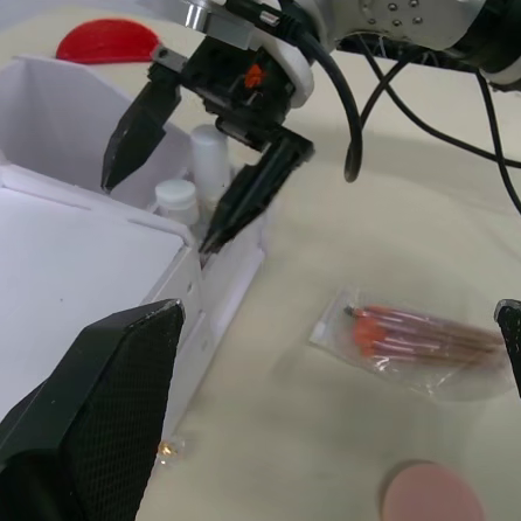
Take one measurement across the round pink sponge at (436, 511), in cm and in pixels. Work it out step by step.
Real size ≈ 5.7 cm
Edges: (382, 511), (483, 511)
Size in pixels = 483 − 382 = 101 px
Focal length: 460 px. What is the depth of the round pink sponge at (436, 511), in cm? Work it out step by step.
Distance = focal length × real size ÷ size in pixels = 460 × 5.7 ÷ 101 = 26.0 cm
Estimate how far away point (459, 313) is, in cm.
36.0
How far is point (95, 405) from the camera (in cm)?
6.1
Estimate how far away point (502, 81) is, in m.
0.284
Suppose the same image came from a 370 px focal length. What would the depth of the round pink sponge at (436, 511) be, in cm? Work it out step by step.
Distance = focal length × real size ÷ size in pixels = 370 × 5.7 ÷ 101 = 20.9 cm
